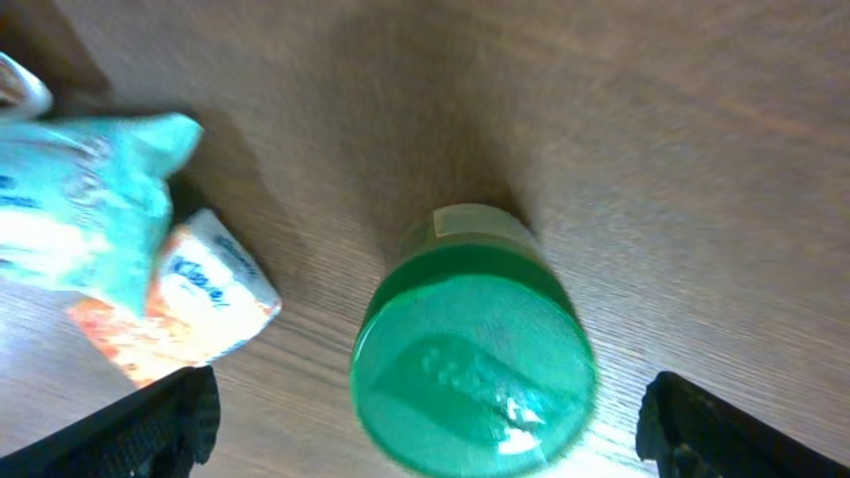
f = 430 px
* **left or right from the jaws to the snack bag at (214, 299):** left
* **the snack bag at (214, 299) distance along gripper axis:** 8.0 centimeters
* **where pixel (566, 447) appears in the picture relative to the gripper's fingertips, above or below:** below
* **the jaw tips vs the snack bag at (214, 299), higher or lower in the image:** lower
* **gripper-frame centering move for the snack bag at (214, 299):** 8.7 centimeters left, then 2.7 centimeters down
